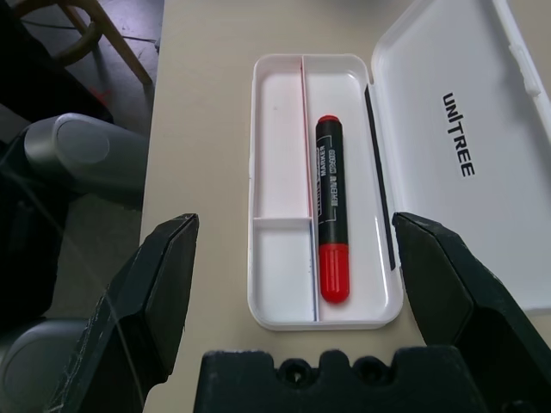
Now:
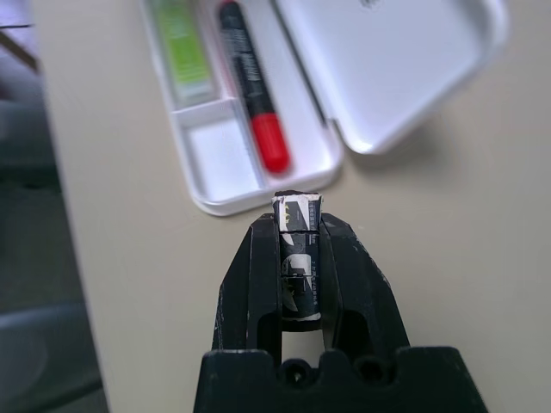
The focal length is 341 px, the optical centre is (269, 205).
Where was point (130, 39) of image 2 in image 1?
[232, 132]
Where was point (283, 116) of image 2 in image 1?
[354, 248]
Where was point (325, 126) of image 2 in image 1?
[393, 270]
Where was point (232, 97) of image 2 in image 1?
[309, 216]
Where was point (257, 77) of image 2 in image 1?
[336, 203]
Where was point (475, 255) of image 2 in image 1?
out of view
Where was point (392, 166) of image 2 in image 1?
hidden
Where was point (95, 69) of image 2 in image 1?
[195, 154]
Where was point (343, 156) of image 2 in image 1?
[403, 305]
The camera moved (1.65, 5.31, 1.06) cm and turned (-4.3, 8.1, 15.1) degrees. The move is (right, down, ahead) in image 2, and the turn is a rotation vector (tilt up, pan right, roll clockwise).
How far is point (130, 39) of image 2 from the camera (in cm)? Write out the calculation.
Same point in image 1: (232, 132)
Lens distortion: small
With the camera's turn undone = (232, 132) rotated by (4.3, -8.1, -15.1) degrees = (159, 122)
Shift in y = 122 − 39 = 83 px
Pixels from centre = 122 − 205 = -83 px
Depth = (focal length × move down − pixels from centre × move ahead) / shift = (341 × 5.31 − (-83) × 1.06) / 83 = (1810.71 − (-87.98)) / 83 = 1898.69 / 83 = 22.9 cm
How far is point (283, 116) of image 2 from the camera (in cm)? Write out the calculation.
Same point in image 1: (354, 248)
Lens distortion: small
With the camera's turn undone = (354, 248) rotated by (4.3, -8.1, -15.1) degrees = (309, 205)
Shift in y = 205 − 116 = 89 px
Pixels from centre = 205 − 205 = 0 px
Depth = (focal length × move down − pixels from centre × move ahead) / shift = (341 × 5.31 − 0 × 1.06) / 89 = (1810.71 − 0) / 89 = 1810.71 / 89 = 20.3 cm
